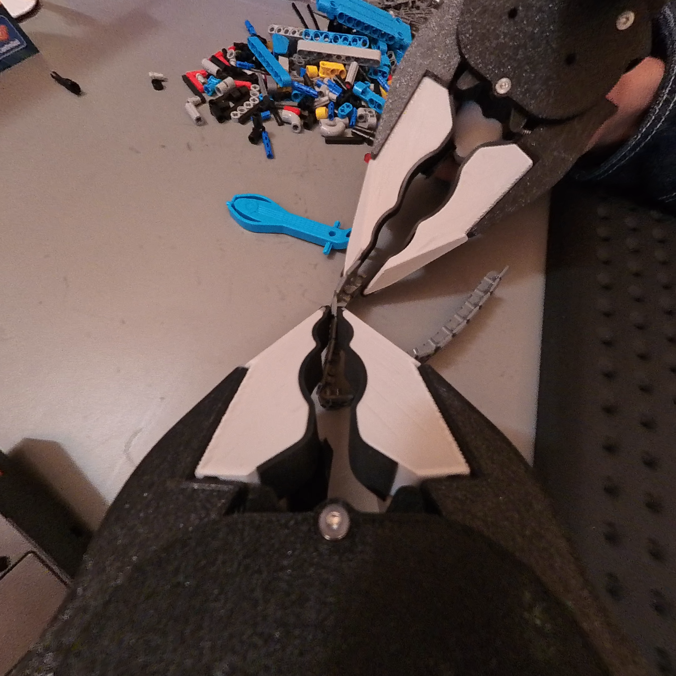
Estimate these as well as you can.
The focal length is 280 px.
depth reading for the surface at <505, 213>: 139 mm
foreground pick, the surface at <475, 281> vs the surface at <130, 327>: the surface at <130, 327>
the surface at <492, 400> vs the surface at <92, 505> depth delta: 43 mm
the surface at <293, 201> camera range: 209 mm
the surface at <475, 281> distance from the surface at <92, 505>: 257 mm
depth reading for the surface at <313, 196>: 213 mm
